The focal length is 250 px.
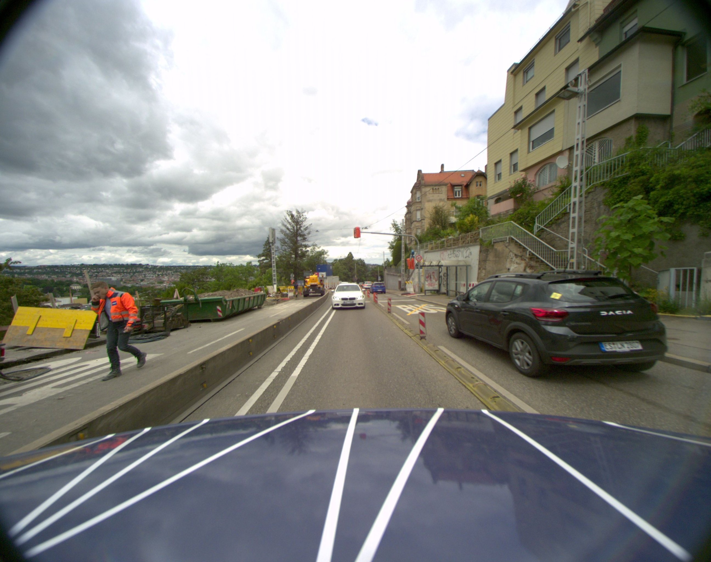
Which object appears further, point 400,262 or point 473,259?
point 400,262

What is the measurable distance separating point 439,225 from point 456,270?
22.6 m

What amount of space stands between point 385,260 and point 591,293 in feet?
250

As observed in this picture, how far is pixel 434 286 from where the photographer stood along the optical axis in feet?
71.9

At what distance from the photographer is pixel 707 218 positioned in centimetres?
776

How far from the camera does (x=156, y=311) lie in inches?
329

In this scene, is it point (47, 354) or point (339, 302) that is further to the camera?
point (339, 302)

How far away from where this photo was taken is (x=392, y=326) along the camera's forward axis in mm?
8933

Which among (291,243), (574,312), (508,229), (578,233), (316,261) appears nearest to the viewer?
(574,312)

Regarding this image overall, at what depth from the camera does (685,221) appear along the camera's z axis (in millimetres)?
8234

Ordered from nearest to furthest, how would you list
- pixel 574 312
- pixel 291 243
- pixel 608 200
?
pixel 574 312 → pixel 608 200 → pixel 291 243

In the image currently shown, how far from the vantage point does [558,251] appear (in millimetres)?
12803

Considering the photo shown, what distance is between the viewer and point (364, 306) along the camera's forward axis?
1563cm

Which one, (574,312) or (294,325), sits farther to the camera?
(294,325)

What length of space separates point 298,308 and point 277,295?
43.5ft

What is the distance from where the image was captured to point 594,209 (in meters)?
11.2

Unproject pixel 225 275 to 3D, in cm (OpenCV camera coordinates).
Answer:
(-3454, -210, 6556)

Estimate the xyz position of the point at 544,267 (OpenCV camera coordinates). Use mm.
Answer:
(8859, -755, 11804)

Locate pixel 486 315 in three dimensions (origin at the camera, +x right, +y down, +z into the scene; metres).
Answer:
(2.50, 0.61, 4.83)

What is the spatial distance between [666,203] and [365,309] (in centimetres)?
1254

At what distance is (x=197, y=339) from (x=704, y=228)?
53.6ft

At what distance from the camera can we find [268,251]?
52.7m

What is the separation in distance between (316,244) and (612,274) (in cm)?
5712
